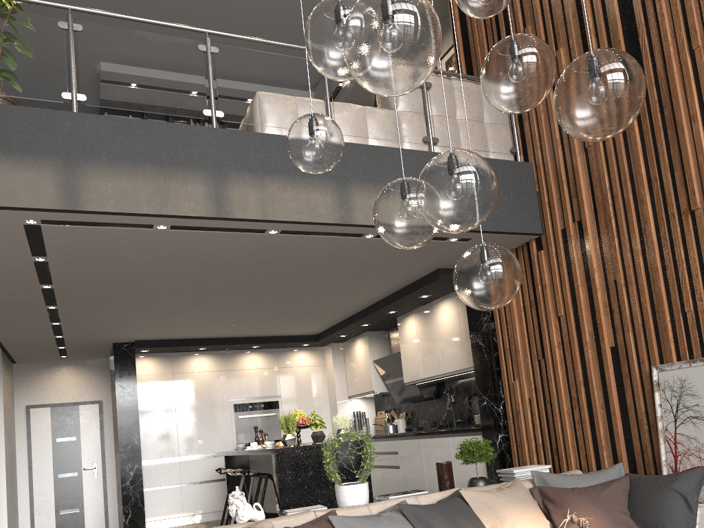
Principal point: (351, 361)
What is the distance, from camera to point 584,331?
4.47m

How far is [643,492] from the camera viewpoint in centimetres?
348

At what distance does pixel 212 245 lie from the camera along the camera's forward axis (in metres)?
4.30

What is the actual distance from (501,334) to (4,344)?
5589mm

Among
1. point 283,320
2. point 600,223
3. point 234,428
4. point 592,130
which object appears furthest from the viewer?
point 234,428

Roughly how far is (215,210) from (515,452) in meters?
3.25

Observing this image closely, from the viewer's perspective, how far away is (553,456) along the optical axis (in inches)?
192

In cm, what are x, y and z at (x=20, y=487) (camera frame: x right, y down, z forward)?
(-450, 171, 816)

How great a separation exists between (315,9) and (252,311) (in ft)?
16.6

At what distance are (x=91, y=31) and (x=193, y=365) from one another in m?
5.04

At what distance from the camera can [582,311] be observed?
4.47m

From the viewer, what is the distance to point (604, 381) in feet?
14.3

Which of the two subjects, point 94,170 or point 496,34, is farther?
point 496,34

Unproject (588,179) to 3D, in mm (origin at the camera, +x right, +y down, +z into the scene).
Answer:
(1726, -1337, 4398)

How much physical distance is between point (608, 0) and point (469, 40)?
1.73 m

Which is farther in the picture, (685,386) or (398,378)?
(398,378)

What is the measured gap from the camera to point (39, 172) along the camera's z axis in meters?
3.40

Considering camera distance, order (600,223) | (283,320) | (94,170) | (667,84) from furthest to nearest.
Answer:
(283,320) → (600,223) → (667,84) → (94,170)

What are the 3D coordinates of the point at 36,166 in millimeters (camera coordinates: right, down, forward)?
(-1779, -1102, 3395)

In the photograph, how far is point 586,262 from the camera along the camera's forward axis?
4456 millimetres

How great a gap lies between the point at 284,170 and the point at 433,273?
82.9 inches

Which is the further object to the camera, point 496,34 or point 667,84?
point 496,34

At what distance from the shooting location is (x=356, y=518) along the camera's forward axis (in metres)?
3.15
